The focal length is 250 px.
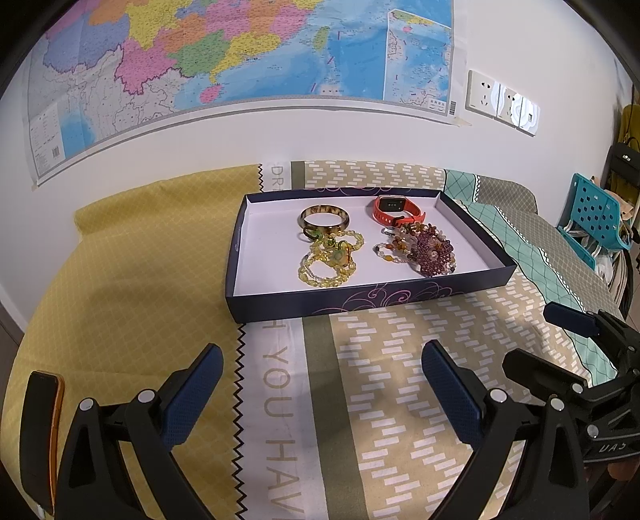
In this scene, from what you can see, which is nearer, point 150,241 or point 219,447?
point 219,447

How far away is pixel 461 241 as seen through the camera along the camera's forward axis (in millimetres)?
292

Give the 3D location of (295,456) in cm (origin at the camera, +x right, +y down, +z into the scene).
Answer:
(-1.5, 10.9, 11.9)

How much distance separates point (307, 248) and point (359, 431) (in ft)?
0.617

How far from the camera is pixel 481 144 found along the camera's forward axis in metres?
0.383

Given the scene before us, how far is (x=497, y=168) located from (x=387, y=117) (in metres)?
0.307

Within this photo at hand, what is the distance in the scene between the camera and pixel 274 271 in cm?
23.6

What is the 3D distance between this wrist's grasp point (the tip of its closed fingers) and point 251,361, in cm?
6.9

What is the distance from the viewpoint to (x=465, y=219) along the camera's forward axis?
296 millimetres

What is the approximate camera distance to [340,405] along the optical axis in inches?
5.78

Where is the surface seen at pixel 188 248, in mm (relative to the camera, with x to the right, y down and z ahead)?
(-162, -35, 268)

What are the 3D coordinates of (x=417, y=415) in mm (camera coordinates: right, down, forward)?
(66, 95, 139)

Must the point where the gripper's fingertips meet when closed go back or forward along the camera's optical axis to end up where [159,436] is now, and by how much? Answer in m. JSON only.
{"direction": "back", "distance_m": 0.083}

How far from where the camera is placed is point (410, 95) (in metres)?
0.318

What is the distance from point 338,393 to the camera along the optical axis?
0.503 ft

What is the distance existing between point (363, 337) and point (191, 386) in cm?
14.0

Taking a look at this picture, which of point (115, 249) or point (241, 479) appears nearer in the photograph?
point (241, 479)

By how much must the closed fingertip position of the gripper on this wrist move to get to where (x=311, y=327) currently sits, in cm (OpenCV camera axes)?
(-0.8, 0.6, 6.4)

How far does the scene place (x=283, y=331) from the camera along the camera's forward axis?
0.190m

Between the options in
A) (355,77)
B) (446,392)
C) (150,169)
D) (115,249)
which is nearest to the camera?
(446,392)

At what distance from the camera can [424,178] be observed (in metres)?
0.405

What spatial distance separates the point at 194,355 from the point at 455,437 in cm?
20.2

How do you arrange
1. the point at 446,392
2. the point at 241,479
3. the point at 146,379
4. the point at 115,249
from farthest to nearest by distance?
1. the point at 115,249
2. the point at 146,379
3. the point at 241,479
4. the point at 446,392

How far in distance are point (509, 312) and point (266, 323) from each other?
0.243 m

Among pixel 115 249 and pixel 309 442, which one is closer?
pixel 309 442

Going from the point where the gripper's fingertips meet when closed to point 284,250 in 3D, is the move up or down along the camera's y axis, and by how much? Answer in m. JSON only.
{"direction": "up", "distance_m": 0.063}
